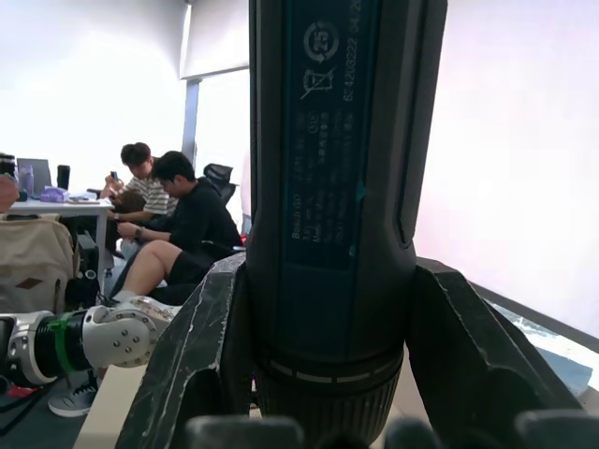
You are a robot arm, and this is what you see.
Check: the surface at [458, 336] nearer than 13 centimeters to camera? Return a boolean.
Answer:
True
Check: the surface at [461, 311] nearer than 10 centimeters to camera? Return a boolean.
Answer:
True
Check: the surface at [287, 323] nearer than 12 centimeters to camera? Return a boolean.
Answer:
True
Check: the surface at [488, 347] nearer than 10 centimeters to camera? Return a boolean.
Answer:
True
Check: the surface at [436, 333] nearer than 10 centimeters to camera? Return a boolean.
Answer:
True
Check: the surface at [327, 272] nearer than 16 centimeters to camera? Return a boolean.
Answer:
True
